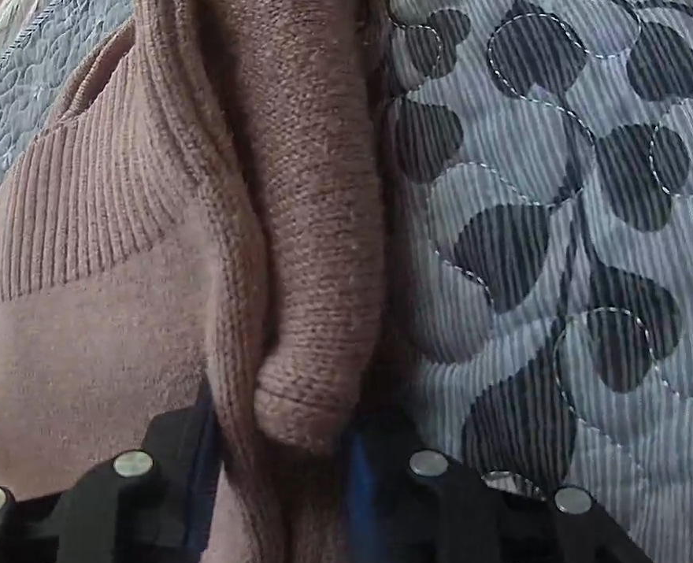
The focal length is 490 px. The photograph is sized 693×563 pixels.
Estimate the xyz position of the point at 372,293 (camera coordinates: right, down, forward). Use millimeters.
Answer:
(5, 2, 96)

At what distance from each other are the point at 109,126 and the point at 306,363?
0.429 ft

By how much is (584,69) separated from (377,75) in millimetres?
55

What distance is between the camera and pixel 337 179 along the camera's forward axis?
0.317 feet

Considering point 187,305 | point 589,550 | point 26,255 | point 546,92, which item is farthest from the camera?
point 26,255

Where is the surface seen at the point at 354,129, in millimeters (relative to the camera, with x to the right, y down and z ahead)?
(2, -32, 99)

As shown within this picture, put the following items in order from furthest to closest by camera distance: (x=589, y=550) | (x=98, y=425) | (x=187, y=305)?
(x=98, y=425) > (x=187, y=305) > (x=589, y=550)

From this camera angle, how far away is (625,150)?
0.250ft

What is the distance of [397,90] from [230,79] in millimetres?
41

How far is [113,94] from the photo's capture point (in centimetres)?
16.6

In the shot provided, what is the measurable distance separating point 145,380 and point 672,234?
13.6 centimetres

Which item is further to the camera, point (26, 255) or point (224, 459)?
point (26, 255)

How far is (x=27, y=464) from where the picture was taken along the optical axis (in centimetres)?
18.6

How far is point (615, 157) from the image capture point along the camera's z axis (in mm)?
77

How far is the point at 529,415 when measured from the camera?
0.267 feet

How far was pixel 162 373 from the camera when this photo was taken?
0.128 meters

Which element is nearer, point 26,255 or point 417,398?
point 417,398

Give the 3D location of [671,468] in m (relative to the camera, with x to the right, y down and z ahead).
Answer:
(0.054, 0.031, 0.062)

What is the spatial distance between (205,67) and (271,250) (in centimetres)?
5.3

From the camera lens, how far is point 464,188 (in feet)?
0.323

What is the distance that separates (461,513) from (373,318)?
0.137ft

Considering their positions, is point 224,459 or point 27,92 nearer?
point 224,459

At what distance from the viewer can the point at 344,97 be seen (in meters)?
0.099
